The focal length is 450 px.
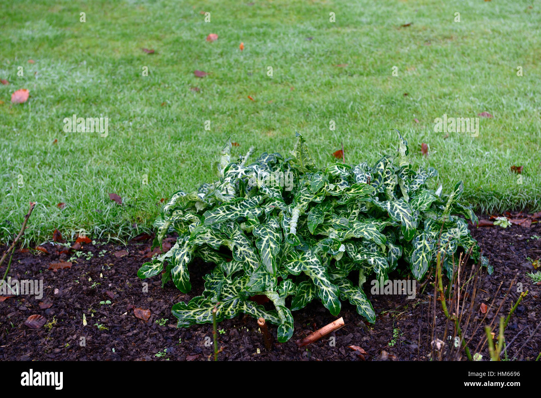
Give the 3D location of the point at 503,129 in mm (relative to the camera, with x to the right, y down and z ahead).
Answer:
(2512, -750, 4809)

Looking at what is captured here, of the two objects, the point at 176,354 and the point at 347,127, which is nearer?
the point at 176,354

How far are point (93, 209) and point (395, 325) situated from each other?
97.2 inches

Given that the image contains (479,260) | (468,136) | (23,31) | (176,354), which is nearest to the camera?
(176,354)

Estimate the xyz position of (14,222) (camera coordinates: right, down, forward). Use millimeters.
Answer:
(-1992, 184, 3467)

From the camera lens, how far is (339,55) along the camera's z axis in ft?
22.8

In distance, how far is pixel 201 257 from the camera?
2.70m

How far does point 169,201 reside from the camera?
9.14 ft

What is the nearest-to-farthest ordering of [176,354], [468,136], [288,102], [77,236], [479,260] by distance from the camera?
[176,354], [479,260], [77,236], [468,136], [288,102]

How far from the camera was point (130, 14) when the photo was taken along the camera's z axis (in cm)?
874

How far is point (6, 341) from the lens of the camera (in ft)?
7.88

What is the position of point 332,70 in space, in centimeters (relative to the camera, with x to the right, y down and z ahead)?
(91, -188, 653)

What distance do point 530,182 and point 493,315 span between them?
1.77 m

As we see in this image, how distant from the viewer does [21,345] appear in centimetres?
237

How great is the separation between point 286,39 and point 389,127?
345 centimetres

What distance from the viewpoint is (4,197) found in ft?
12.4

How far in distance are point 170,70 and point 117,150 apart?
8.05 ft

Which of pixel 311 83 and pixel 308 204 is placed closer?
pixel 308 204

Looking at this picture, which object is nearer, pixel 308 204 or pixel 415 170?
pixel 308 204

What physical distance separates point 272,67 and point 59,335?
5.16 m

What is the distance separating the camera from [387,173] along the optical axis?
109 inches

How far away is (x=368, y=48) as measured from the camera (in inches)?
281

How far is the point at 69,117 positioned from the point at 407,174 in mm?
4218
